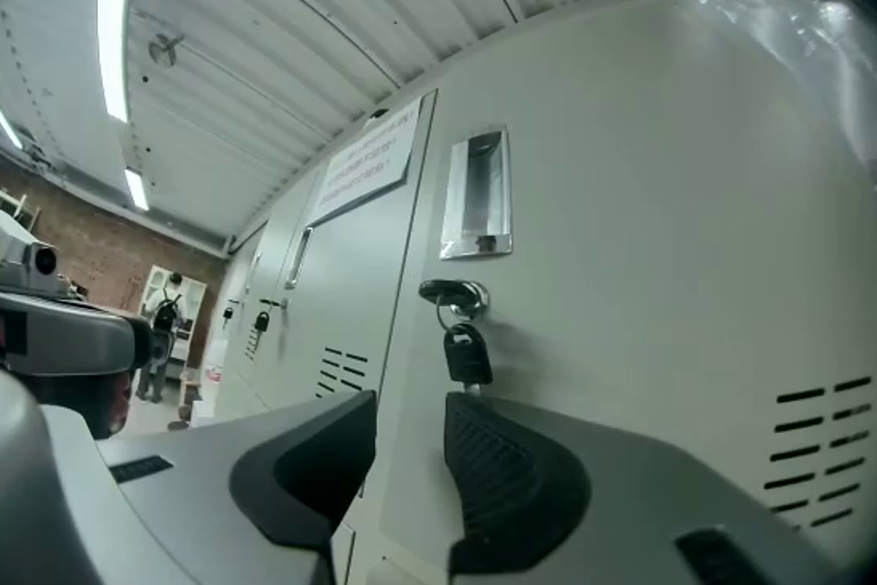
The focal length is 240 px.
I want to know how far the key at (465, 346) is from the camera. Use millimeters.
I'd say 109 millimeters.
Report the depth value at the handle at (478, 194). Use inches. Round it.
Its depth is about 6 inches.
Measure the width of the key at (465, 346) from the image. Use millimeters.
Probably around 20 millimeters.
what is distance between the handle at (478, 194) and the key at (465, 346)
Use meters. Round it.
I'd say 0.10 meters.
